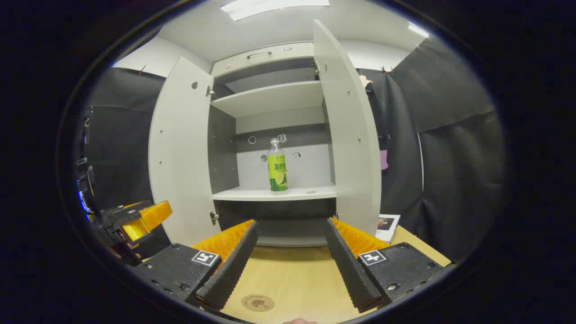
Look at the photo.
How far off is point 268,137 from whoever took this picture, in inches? 28.7 in
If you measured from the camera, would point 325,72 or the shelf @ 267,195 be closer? point 325,72
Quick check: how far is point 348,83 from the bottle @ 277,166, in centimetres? 39.8 cm
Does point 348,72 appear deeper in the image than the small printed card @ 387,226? no
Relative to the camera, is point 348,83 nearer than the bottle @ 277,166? yes
